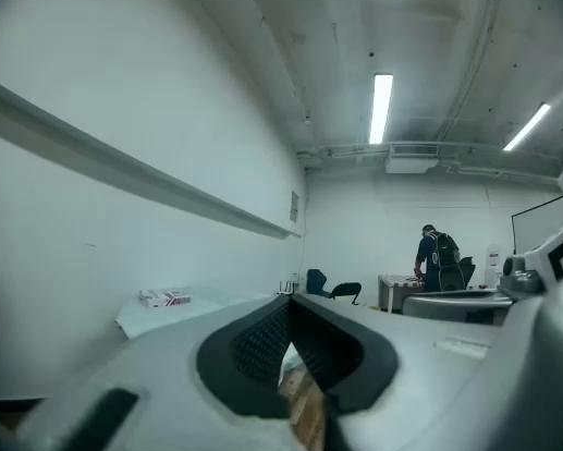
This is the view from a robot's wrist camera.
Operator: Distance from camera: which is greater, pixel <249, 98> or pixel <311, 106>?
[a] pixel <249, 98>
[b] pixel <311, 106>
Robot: [b]
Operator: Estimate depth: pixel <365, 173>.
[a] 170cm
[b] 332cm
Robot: [b]
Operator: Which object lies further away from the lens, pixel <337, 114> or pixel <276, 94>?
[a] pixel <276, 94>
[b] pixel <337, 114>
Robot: [b]
